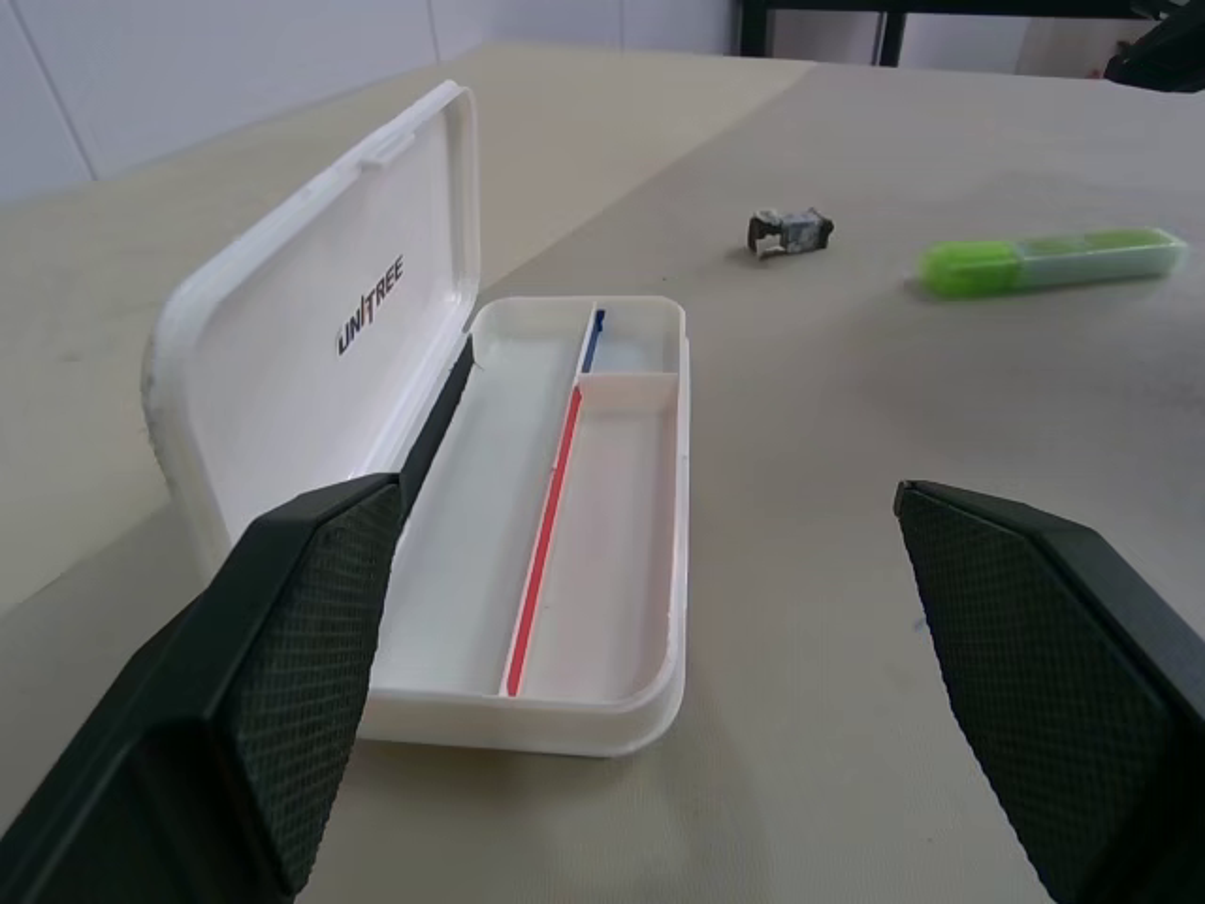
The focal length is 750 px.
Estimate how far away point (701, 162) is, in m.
0.497
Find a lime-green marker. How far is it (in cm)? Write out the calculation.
Position in the image: (1057, 258)
Endpoints: (917, 273), (1184, 254)
Size in pixels = √((1184 − 917)² + (273 − 254)²) = 268 px
Actual size ≈ 12.2 cm
Depth = focal length × actual size / size in pixels = 750 × 12.2 / 268 = 34.1 cm
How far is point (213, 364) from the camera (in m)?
0.130
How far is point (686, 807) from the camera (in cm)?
15.4
